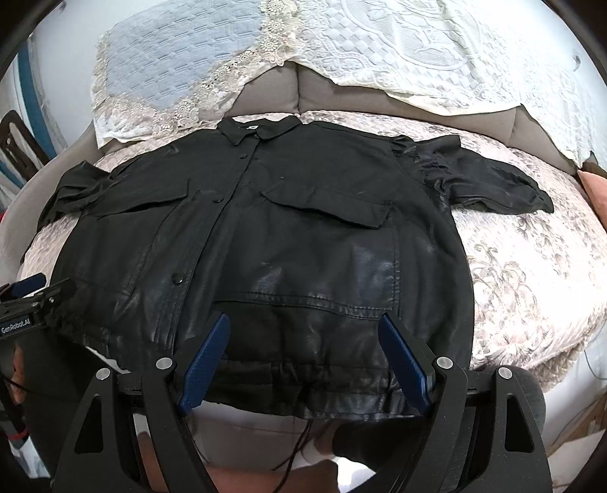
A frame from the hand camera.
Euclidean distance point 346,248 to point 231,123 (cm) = 43
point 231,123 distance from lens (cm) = 45
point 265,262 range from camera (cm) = 20
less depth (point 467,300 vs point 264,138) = point 467,300
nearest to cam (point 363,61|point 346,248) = point 346,248
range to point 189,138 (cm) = 43
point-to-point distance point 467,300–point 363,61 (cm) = 57
